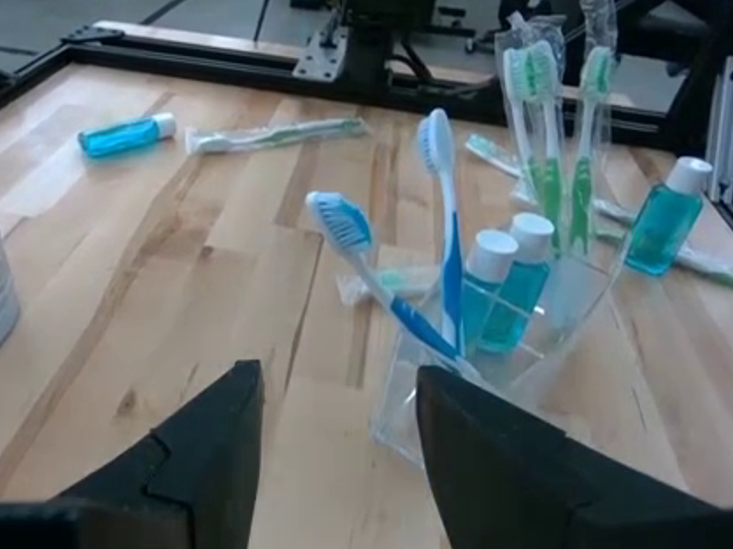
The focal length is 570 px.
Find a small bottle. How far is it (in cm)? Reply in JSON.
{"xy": [672, 209], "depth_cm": 41.9}
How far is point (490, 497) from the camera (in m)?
0.076
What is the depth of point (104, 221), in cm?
44.6
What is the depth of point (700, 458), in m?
0.315
